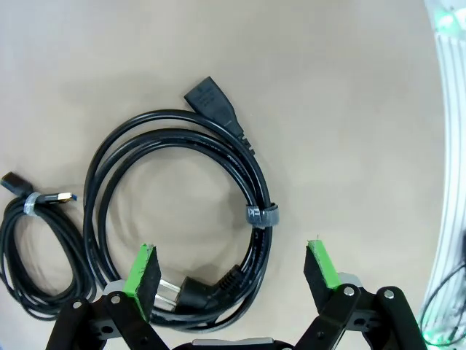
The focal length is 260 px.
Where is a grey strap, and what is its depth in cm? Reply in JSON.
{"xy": [266, 218], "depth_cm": 16.4}
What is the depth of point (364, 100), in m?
0.184
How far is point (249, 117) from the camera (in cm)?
18.6
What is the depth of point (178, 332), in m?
0.217
